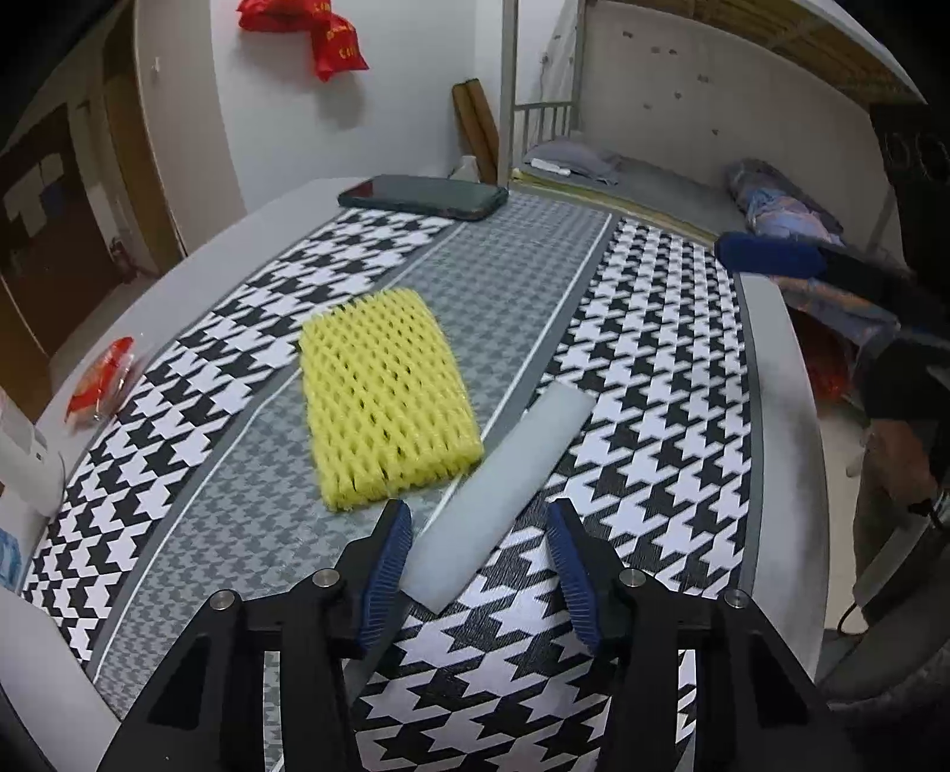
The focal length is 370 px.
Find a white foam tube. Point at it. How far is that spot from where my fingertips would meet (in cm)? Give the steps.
Where the fingertips would meet: pixel (477, 508), depth ≈ 13.1 cm
White foam tube: pixel (460, 537), depth ≈ 11.7 cm
Forward = object depth - fingertip depth = 11.7 - 13.1 = -1.4 cm
Right of the fingertips ≈ -0.6 cm
Down from the fingertips ≈ 0.7 cm
Distance = √(forward² + right² + down²) = √((-1.4)² + (-0.6)² + 0.7²) = 1.7 cm
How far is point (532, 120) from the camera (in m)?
1.160
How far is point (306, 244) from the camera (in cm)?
26.6
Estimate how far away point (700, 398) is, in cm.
16.7
